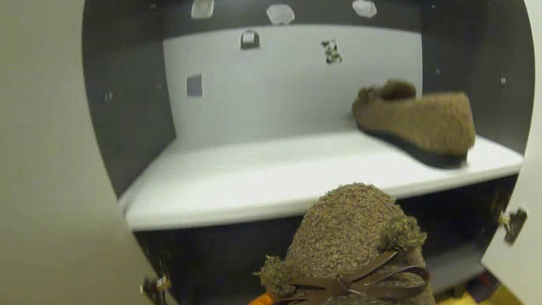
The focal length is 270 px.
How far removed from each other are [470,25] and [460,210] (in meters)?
0.35

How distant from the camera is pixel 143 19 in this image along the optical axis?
290 millimetres

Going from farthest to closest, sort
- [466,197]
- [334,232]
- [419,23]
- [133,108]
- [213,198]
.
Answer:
1. [419,23]
2. [466,197]
3. [133,108]
4. [213,198]
5. [334,232]

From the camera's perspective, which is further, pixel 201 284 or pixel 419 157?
pixel 201 284

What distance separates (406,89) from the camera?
0.29 metres

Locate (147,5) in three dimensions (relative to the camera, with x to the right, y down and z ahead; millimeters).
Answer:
(-186, -253, 299)

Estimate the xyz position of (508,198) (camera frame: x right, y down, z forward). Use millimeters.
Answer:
(317, 59, 235)

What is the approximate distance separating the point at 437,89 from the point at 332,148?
0.943 feet

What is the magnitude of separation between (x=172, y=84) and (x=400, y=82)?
36.9cm

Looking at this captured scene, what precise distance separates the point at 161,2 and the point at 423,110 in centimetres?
44.8

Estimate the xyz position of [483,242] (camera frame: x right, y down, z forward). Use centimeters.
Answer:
(32.3, 14.7, 27.6)

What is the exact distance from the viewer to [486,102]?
0.29 metres

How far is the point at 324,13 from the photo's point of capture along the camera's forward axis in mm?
408

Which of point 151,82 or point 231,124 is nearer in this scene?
point 151,82

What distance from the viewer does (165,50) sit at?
16.03 inches

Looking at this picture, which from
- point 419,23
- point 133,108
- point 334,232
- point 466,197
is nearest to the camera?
point 334,232

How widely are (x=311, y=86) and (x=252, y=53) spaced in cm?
12.7

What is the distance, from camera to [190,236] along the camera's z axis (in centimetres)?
37.2

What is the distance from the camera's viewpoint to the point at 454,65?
34.7 cm

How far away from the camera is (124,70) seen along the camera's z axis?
0.25m

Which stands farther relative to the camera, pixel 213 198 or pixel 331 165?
pixel 331 165

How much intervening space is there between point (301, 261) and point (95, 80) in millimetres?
238

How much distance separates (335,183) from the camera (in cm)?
22.4
